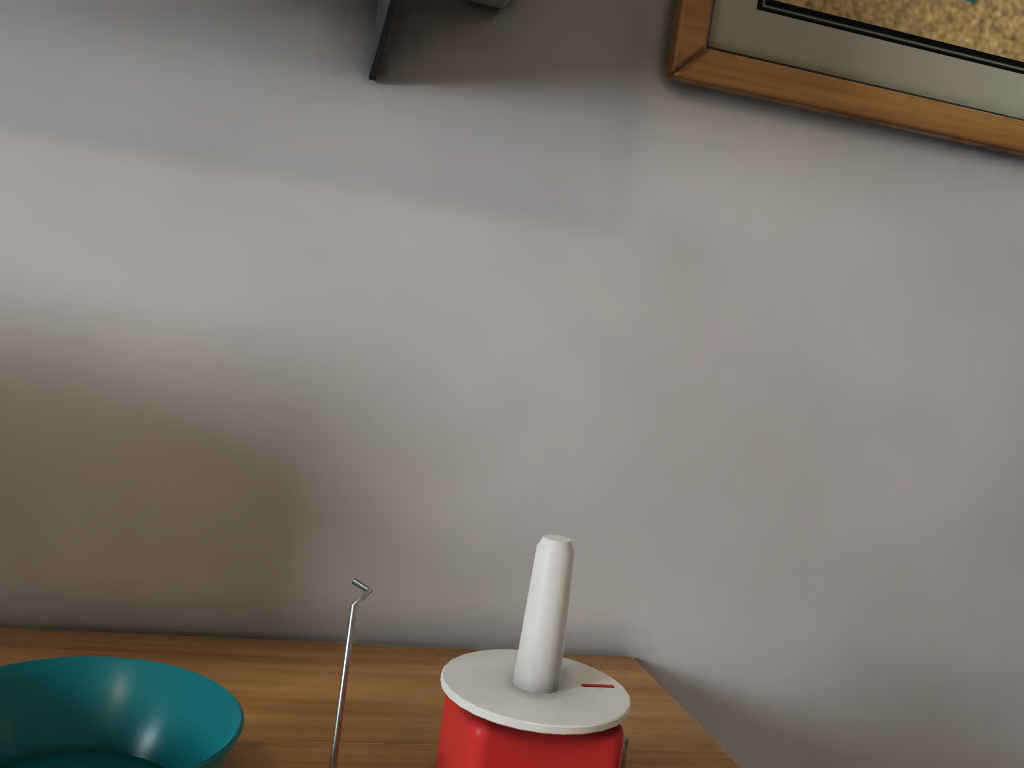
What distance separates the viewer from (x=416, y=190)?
814 mm

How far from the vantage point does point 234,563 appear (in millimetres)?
809

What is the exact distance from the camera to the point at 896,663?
0.986 meters

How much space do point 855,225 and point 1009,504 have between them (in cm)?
34.0

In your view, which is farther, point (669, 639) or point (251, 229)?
point (669, 639)

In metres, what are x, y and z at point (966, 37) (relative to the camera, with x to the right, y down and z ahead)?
(0.427, -0.326, 0.917)

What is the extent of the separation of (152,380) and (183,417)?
0.038 metres

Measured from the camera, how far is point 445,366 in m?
0.836

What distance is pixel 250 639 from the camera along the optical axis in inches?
31.98

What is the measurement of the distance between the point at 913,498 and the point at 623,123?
0.471m

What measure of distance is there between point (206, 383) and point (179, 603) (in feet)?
0.600

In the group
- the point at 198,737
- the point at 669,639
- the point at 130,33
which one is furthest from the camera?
the point at 669,639

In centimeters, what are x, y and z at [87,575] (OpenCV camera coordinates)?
(-34.0, 15.3, 78.1)

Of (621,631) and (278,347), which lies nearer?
(278,347)

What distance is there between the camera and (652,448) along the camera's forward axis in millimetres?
893

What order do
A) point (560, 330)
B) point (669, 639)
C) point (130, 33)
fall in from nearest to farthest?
point (130, 33) < point (560, 330) < point (669, 639)

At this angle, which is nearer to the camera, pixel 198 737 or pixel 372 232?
pixel 198 737

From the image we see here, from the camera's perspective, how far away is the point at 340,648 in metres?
0.821

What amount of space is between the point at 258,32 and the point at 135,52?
9.4 cm

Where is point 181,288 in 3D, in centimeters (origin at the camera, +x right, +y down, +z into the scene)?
(-26.3, -7.6, 77.6)

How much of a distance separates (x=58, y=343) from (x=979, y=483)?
0.868m

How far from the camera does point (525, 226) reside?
841 millimetres

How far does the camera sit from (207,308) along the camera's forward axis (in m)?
0.782
